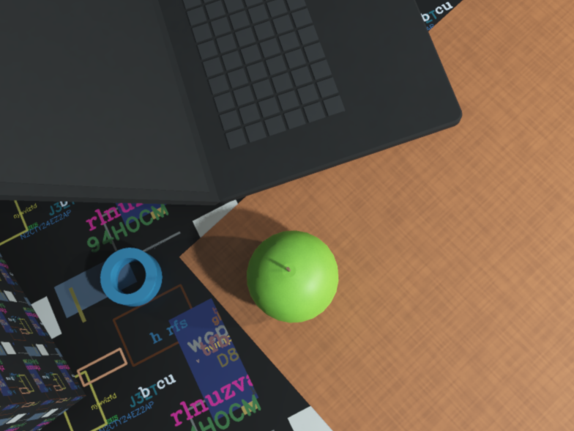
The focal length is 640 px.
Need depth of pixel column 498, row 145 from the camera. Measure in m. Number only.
0.578
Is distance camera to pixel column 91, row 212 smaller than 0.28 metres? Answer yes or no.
No
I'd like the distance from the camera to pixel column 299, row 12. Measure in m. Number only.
0.611
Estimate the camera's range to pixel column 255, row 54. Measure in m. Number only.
0.605
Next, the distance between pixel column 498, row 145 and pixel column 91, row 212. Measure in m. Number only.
0.380
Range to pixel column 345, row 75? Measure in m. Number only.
0.593
